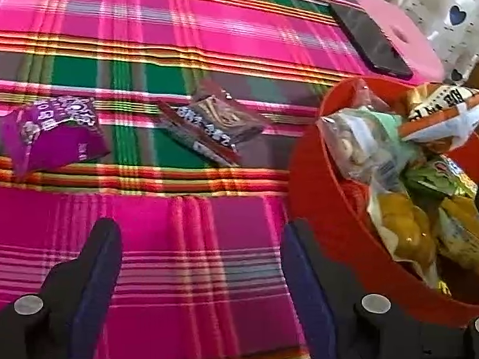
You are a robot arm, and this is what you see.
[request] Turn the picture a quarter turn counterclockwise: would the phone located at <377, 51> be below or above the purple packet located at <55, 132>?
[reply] above
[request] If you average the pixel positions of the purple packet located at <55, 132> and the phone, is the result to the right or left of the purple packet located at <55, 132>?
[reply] right
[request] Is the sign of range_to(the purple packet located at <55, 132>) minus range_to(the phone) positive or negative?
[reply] negative
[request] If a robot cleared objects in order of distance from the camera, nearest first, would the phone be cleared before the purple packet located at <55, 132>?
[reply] no
